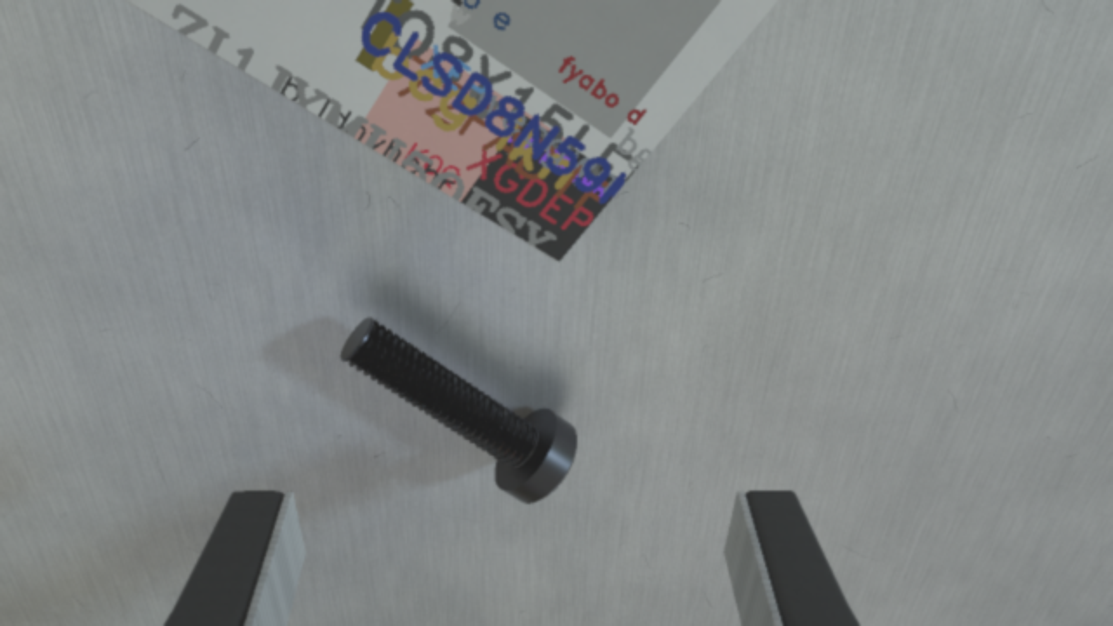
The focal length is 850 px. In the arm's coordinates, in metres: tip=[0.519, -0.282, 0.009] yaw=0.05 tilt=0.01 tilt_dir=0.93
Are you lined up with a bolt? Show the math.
Bolt: pixel (468, 412)
Spot straight below the gripper: (517, 342)
Gap right in the picture ≈ -0.009 m
Gap up in the picture ≈ -0.008 m
Picture right, in the arm's axes = (cos(yaw), sin(yaw)) = (cos(0.05), sin(0.05)) = (0.999, 0.050)
Picture up, in the arm's axes = (-sin(yaw), cos(yaw)) = (-0.050, 0.999)
Move = gap right * picture right + gap up * picture up = -0.009 * (0.999, 0.050) + (-0.008) * (-0.050, 0.999) = (-0.009, -0.008) m
New position = tip + move = (0.519, -0.282) + (-0.009, -0.008) = (0.510, -0.290) m
Length of the move = sqrt((-0.009)^2 + (-0.008)^2) = 0.012 m
Lined up (within 0.02 m)? 0.012 < 0.02, so yes
